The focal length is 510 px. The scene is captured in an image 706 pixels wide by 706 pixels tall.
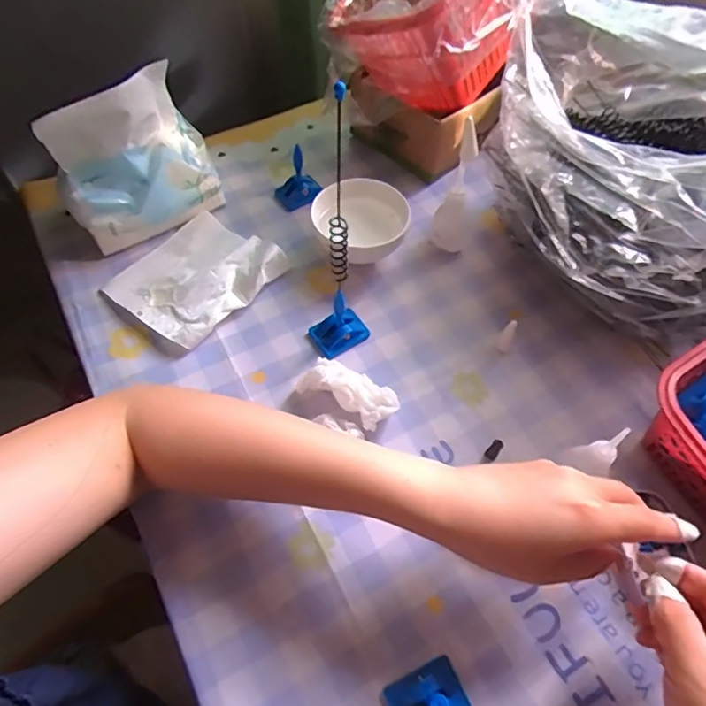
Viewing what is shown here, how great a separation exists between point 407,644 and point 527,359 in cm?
24.2

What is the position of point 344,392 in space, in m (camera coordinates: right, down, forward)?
(-0.007, 0.030, 0.391)

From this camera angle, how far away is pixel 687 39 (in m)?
0.332

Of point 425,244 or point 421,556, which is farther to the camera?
point 425,244

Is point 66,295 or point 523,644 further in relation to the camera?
point 66,295

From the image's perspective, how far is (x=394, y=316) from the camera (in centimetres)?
45.4

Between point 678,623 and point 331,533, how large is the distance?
0.206 meters

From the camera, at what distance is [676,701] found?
0.774ft

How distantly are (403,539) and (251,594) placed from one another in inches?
4.33

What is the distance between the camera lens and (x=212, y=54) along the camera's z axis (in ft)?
2.322

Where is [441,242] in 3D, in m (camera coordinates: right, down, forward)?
(0.086, -0.106, 0.488)

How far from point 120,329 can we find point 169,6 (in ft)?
1.266

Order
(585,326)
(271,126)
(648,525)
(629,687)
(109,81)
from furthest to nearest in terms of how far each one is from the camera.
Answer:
(271,126) → (585,326) → (109,81) → (629,687) → (648,525)

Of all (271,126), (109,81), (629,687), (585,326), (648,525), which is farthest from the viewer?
(271,126)

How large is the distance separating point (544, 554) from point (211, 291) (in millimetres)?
334

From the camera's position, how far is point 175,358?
42.9 centimetres

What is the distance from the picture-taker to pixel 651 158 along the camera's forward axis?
12.91 inches

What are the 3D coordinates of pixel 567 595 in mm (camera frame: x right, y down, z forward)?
(144, 162, 338)

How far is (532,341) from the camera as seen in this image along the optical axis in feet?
1.464

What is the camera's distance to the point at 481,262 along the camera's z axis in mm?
489

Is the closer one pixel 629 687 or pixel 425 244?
pixel 629 687

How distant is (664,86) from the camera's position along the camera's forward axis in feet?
1.459

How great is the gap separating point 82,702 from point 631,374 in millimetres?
449
